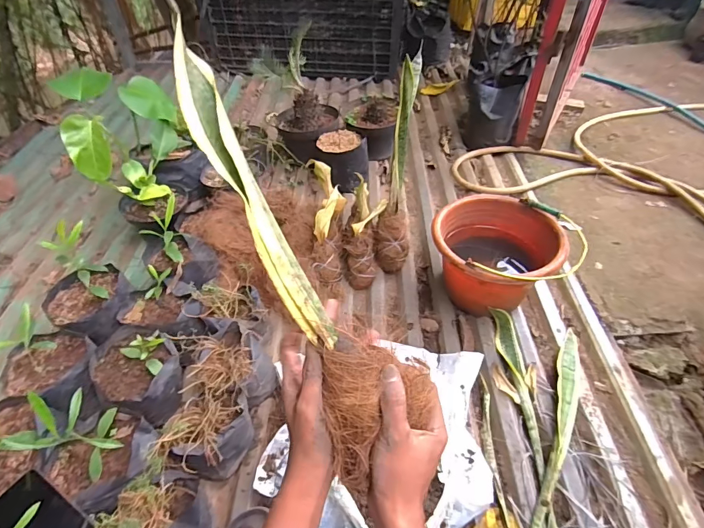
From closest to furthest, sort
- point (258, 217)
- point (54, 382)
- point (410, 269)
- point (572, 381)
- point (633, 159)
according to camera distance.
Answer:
1. point (258, 217)
2. point (54, 382)
3. point (572, 381)
4. point (410, 269)
5. point (633, 159)

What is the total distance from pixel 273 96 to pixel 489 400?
155.5 centimetres

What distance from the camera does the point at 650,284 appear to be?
1019 millimetres

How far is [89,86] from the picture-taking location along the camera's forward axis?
1.05m

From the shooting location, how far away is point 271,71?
1309 millimetres

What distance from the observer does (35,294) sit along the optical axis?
101.6 cm

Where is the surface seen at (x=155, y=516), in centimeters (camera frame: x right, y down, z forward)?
(-28.8, 37.0, 59.2)

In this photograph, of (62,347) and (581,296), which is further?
(581,296)

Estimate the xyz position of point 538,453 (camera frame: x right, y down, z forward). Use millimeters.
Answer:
(344, 349, 740)

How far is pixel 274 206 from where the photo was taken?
107.9cm

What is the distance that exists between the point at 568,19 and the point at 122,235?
1.41m

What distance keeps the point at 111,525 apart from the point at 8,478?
188 millimetres

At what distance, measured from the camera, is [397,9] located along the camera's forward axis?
167.5cm

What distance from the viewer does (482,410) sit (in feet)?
2.67

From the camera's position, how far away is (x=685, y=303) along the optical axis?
3.230 ft

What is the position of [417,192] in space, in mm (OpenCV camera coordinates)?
(212, -232, 1306)

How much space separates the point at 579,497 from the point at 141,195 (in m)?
1.13

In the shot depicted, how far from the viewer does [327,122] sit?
1.33m

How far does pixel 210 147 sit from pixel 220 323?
1.816ft

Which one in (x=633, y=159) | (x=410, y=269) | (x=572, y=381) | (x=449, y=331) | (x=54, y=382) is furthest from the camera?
(x=633, y=159)

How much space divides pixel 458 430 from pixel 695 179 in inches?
56.15

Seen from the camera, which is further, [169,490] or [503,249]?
[503,249]

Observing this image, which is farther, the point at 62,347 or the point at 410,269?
the point at 410,269
